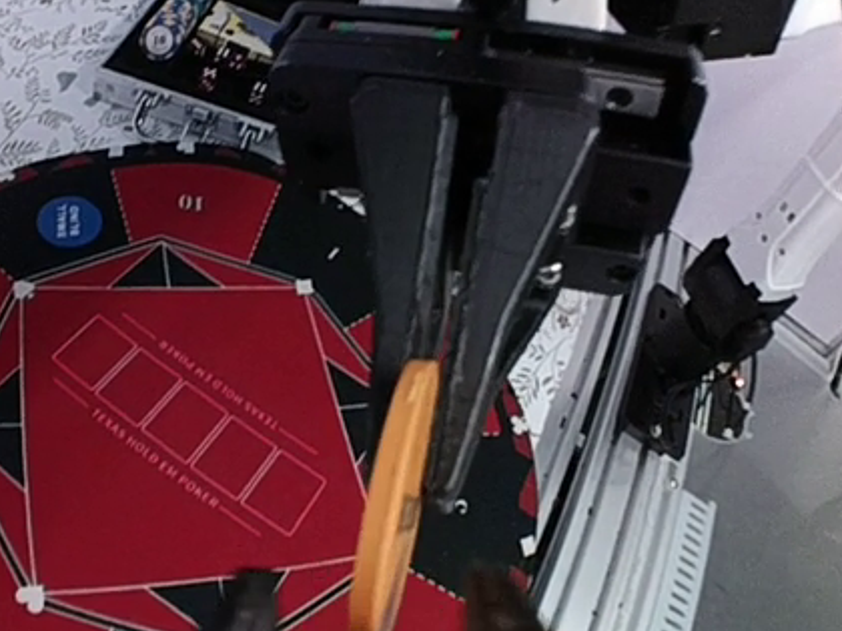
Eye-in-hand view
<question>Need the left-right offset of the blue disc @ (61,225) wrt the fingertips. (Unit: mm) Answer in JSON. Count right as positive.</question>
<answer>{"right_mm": -224}</answer>
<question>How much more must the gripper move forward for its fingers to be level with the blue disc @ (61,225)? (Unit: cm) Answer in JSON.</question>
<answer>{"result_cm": 35.9}</answer>
